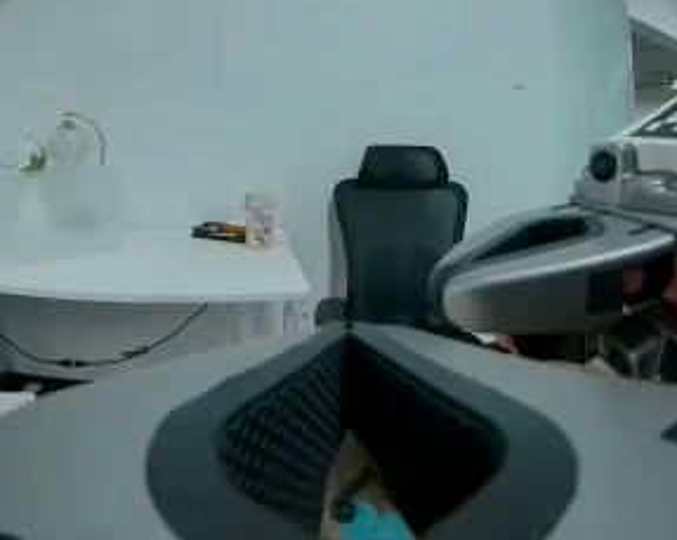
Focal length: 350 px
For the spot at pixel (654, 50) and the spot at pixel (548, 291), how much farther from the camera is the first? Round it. 1.6m
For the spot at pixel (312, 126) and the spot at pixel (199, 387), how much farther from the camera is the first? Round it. 1.2m
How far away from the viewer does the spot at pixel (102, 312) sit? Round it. 1.1m
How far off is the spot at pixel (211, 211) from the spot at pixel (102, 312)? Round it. 0.5m
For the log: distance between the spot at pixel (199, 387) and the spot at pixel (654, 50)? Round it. 3.2m
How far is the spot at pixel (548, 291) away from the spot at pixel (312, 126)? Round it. 1.3m
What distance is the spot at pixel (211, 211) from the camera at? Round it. 1.3m
